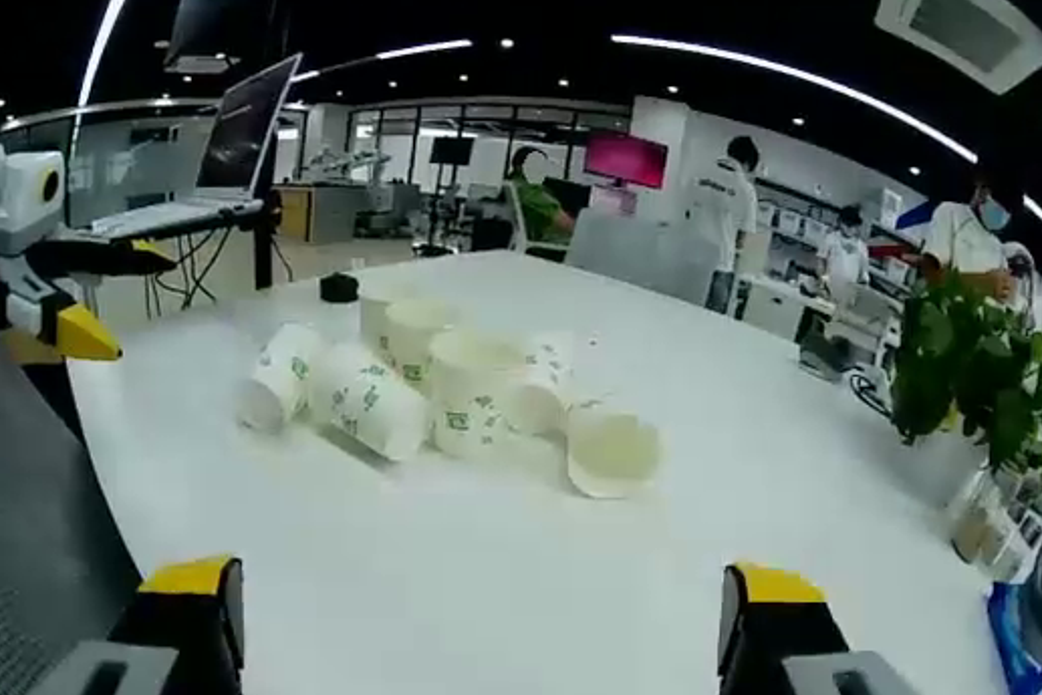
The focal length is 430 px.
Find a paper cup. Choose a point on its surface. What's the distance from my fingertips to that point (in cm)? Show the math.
Where the fingertips would meet: pixel (513, 529), depth ≈ 12.8 cm
Paper cup: pixel (359, 397), depth ≈ 30.2 cm
Forward = object depth − fingertip depth = 30.2 − 12.8 = 17.4 cm
Right of the fingertips ≈ -9.7 cm
Down from the fingertips ≈ -2.5 cm
Total distance = √(forward² + right² + down²) = √(17.4² + (-9.7)² + (-2.5)²) = 20.1 cm
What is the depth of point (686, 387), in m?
0.504
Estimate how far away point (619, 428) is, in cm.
29.2
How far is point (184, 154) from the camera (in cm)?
420.5
